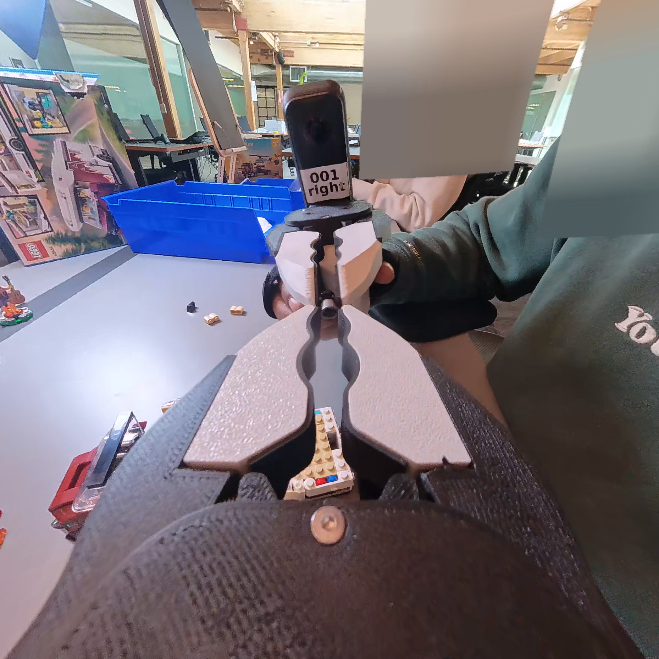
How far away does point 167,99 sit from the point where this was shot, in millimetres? 4335 millimetres
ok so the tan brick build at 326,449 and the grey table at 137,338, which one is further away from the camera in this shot the grey table
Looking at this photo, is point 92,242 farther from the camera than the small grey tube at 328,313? yes
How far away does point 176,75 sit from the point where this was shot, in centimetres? 488.1 centimetres
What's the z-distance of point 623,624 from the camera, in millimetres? 155 millimetres
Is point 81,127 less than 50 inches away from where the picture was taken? yes
